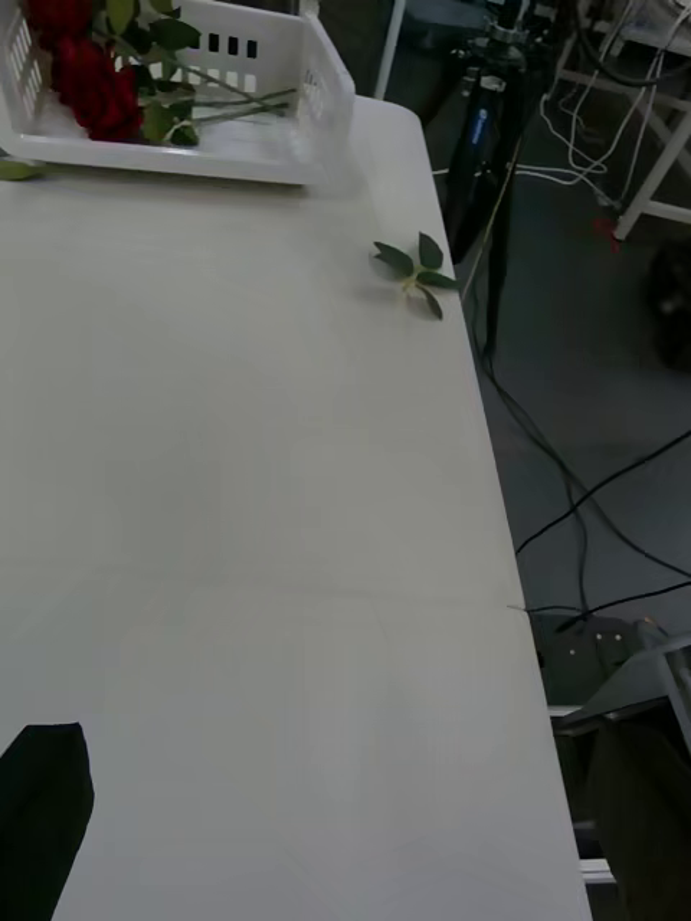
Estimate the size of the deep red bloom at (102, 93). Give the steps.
True size: about 12.8 cm
Edge pixels: (63, 40), (133, 134)
Size in the image = sqrt((133 - 63)^2 + (134 - 40)^2) = 117 px
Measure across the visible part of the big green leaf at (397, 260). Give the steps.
True size: about 5.4 cm
Edge pixels: (374, 242), (412, 272)
Size in the image = sqrt((412 - 374)^2 + (272 - 242)^2) = 48 px
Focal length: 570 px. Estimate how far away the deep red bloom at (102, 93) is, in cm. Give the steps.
Depth = focal length * true size / size in the image = 570 * 12.8 / 117 = 62.4 cm
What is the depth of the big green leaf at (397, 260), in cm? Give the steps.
Depth = focal length * true size / size in the image = 570 * 5.4 / 48 = 64.1 cm
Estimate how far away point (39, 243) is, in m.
0.52
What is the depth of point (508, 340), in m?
1.88
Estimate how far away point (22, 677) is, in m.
0.30
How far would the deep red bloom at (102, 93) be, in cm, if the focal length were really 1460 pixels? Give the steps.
Depth = focal length * true size / size in the image = 1460 * 12.8 / 117 = 159.7 cm
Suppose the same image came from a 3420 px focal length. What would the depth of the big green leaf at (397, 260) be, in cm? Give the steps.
Depth = focal length * true size / size in the image = 3420 * 5.4 / 48 = 384.8 cm
